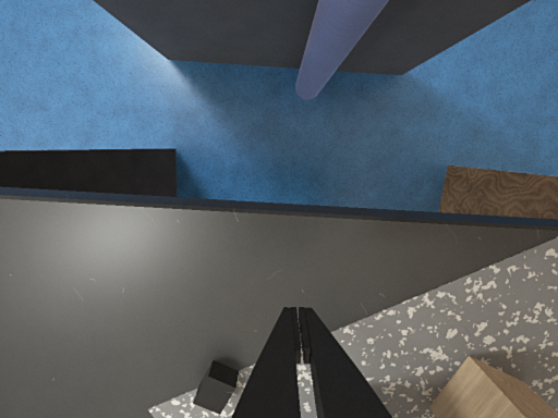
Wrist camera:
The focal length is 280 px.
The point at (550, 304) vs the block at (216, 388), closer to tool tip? block at (216, 388)
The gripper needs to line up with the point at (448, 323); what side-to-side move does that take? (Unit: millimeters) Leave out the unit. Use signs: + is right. 108
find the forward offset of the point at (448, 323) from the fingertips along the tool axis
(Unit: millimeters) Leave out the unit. 58
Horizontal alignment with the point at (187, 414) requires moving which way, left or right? left
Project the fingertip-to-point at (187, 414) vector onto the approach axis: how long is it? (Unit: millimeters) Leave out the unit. 57
